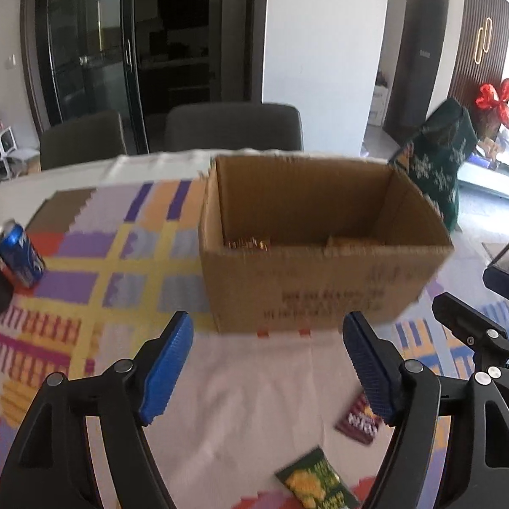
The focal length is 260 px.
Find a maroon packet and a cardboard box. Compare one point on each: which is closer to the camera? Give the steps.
Maroon packet: at (360, 424), depth ≈ 21.2 cm
Cardboard box: at (295, 203), depth ≈ 33.0 cm
Comparison: 21.2 < 33.0
Closer: maroon packet
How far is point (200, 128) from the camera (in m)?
0.615
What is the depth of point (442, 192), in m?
0.345
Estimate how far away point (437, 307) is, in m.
0.125
